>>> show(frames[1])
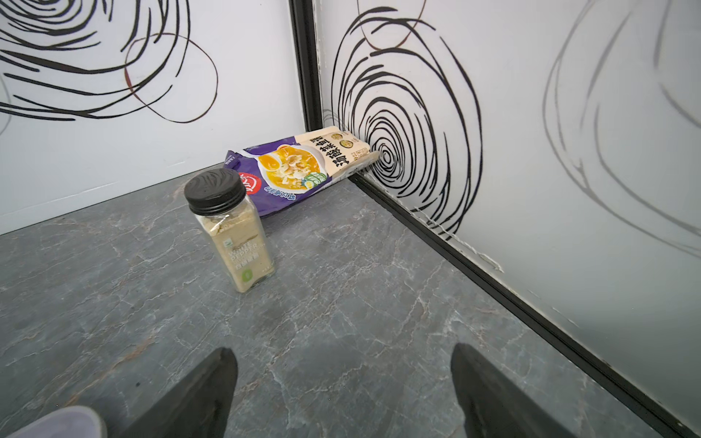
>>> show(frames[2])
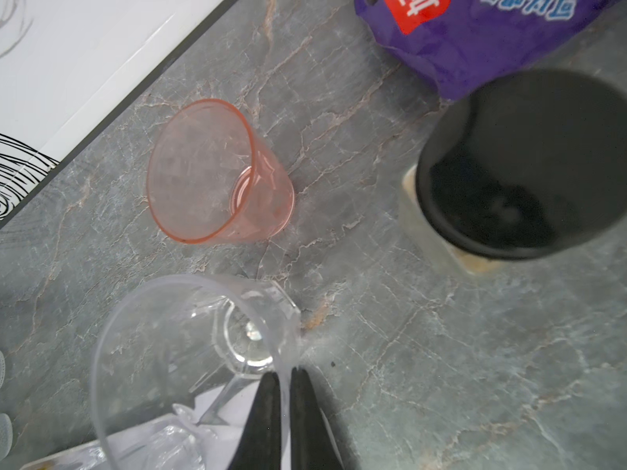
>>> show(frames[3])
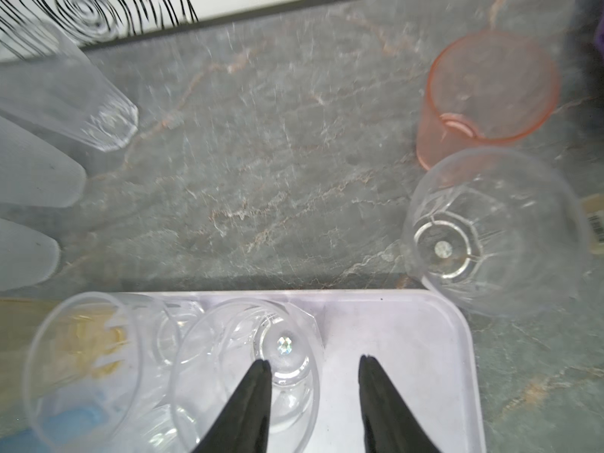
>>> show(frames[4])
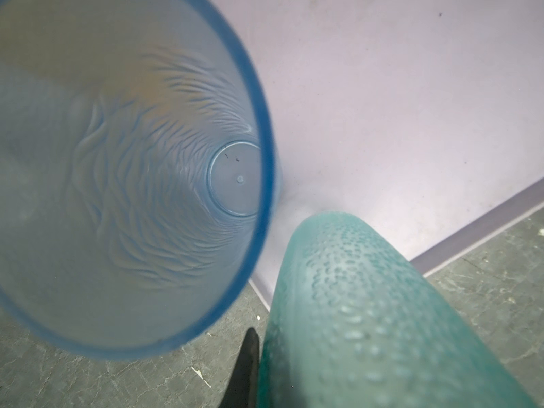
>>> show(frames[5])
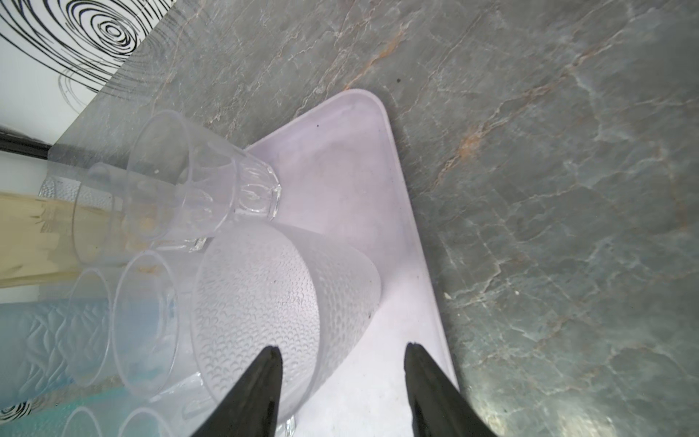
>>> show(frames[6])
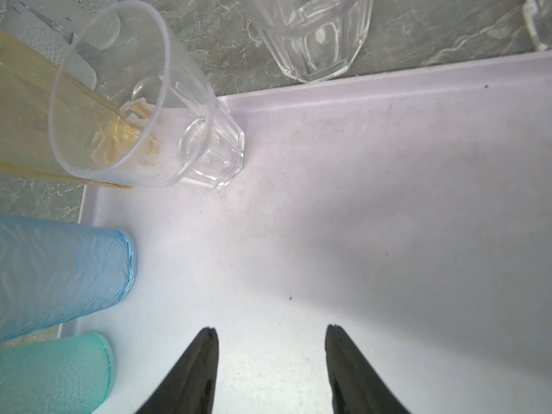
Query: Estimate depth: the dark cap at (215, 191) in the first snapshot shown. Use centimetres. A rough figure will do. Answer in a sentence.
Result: The depth is 18 centimetres.
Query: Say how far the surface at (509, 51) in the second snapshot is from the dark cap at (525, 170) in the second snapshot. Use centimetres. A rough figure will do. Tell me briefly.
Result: Approximately 13 centimetres.
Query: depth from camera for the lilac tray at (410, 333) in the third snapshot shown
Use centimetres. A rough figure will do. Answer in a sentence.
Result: The camera is 20 centimetres from the lilac tray at (410, 333) in the third snapshot shown.
